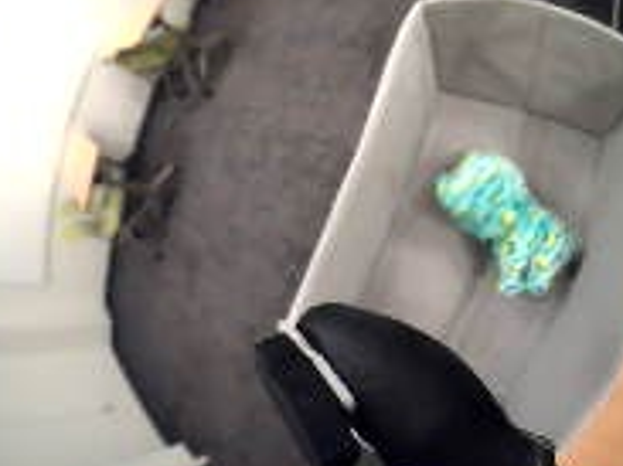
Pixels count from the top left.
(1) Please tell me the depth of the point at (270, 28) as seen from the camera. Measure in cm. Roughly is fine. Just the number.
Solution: 152
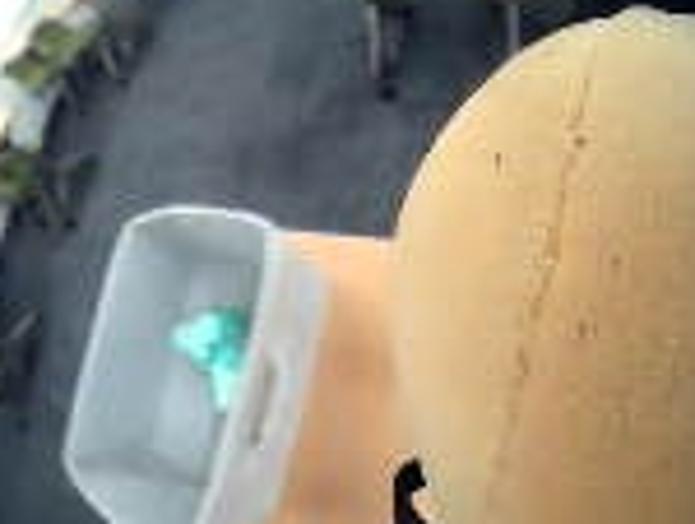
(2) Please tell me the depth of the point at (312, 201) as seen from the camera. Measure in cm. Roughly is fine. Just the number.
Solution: 143
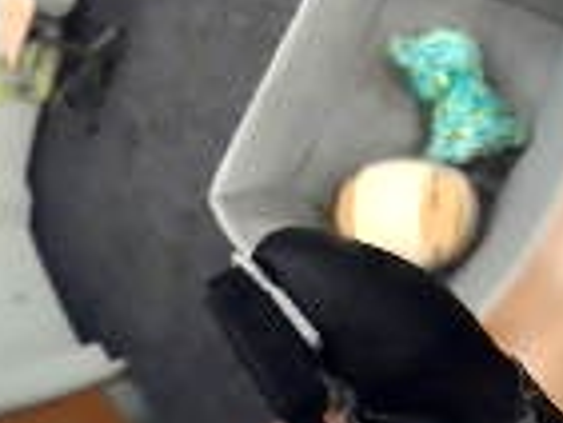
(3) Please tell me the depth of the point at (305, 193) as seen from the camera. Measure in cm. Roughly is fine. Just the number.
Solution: 39
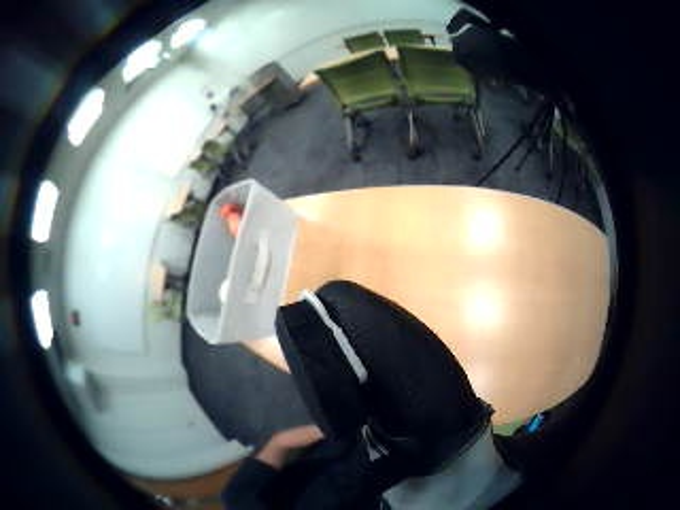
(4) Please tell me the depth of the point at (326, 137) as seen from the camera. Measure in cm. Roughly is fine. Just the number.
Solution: 170
